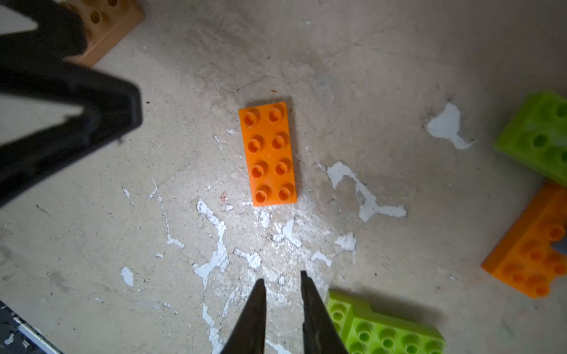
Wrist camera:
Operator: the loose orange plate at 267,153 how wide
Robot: 3.2 cm.
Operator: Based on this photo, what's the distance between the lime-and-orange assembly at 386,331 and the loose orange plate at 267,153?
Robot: 14.1 cm.
